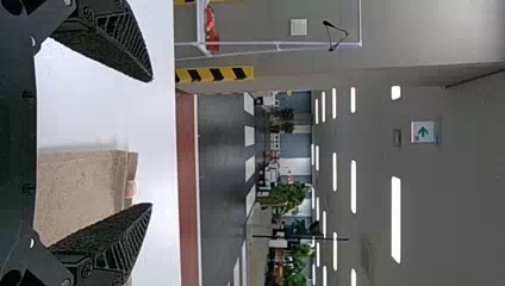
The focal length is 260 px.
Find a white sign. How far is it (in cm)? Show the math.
Location: (423, 134)
Edges: (411, 132), (436, 132)
Size in the image = 436 - 411 = 25 px
Real size: about 25.3 cm
Distance from the camera = focal length * real size / size in the image = 260 * 25.3 / 25 = 263.1 cm
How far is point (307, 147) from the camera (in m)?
9.542
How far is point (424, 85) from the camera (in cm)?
249.7
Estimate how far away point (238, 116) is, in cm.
581.1
